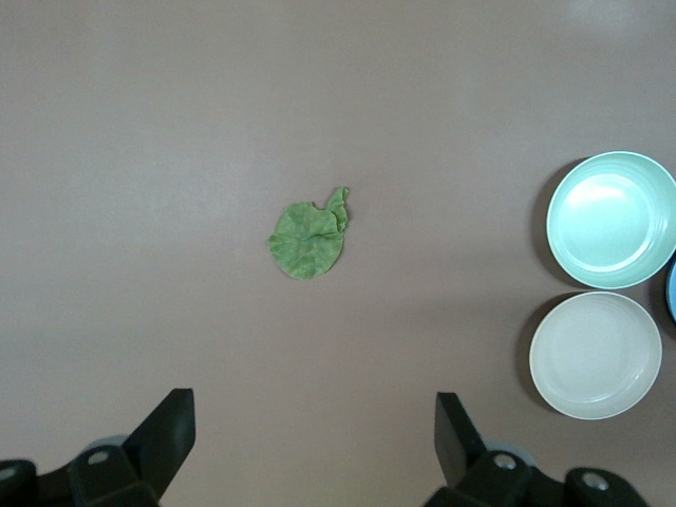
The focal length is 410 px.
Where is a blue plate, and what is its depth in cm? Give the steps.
Pixel: (611, 216)
Opposite edges: (611, 152), (611, 288)
Size in the image = 288 - 152 = 136 px
Physical size ~ 19.8 cm
Distance from the camera = focal length * physical size / size in the image = 410 * 19.8 / 136 = 59.7 cm
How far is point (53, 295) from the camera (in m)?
0.617
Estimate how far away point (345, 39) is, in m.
0.582
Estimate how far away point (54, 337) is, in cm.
62.4
